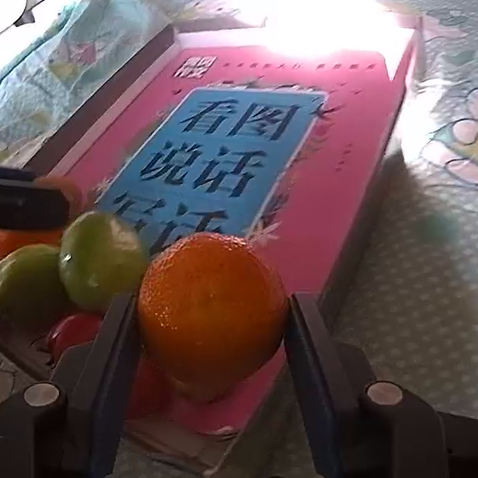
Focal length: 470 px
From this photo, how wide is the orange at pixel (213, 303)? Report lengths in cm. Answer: About 3.6 cm
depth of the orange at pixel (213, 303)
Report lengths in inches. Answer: About 4.0 in
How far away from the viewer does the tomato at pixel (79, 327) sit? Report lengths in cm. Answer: About 19.0 cm
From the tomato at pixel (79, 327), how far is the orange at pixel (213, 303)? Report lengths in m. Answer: About 0.112 m
